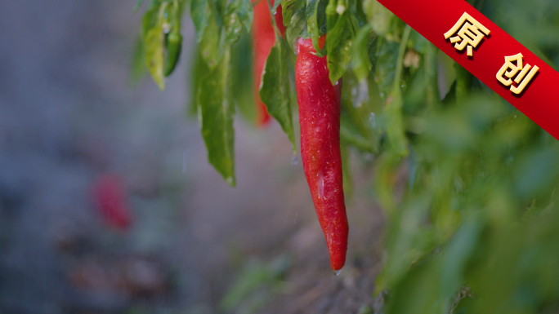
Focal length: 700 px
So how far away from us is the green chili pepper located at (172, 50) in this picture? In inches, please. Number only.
17.1

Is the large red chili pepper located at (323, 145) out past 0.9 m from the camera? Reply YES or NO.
NO.

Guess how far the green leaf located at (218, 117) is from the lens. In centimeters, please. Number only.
42.9

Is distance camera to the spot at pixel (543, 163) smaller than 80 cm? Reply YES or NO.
YES.

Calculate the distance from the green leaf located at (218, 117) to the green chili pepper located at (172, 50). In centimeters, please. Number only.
5.1

